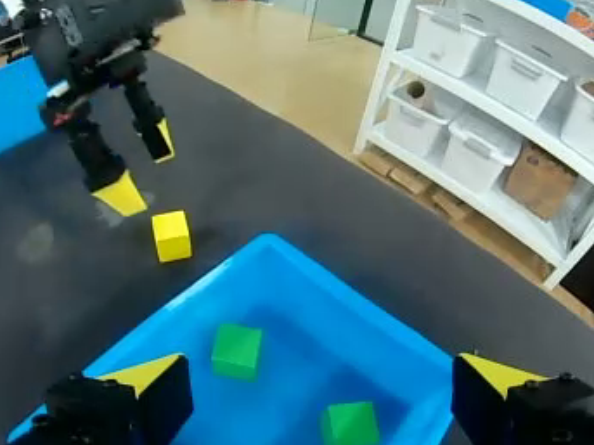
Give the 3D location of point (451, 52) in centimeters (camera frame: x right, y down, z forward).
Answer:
(57.6, -66.4, 121.5)

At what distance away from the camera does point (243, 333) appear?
0.242 m

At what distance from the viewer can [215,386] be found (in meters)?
0.239

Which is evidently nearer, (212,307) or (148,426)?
(148,426)

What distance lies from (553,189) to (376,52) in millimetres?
2100

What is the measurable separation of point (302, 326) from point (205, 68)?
2.285 metres

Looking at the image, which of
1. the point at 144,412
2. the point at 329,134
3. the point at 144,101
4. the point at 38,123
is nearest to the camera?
the point at 144,412

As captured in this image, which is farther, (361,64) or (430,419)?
(361,64)

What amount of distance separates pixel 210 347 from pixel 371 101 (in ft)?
4.908

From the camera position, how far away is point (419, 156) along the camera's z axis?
1.532m

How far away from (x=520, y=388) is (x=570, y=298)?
1.677 meters

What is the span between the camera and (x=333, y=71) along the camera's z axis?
2395mm

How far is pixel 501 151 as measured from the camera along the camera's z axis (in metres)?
1.239

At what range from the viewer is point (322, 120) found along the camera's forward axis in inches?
75.60

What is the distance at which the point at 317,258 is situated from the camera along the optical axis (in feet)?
1.118

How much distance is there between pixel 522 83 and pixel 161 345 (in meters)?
1.360

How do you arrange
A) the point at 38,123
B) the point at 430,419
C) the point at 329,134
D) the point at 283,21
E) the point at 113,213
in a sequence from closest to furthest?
1. the point at 430,419
2. the point at 113,213
3. the point at 38,123
4. the point at 329,134
5. the point at 283,21

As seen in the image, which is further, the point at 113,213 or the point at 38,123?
the point at 38,123

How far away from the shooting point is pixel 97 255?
30.9 centimetres

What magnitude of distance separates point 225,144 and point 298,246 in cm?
18.3

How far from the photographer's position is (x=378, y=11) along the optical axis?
2.858 m

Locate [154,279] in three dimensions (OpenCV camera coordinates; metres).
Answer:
(-0.125, 0.049, 0.301)

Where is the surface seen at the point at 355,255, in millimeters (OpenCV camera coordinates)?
(57, 32, 351)
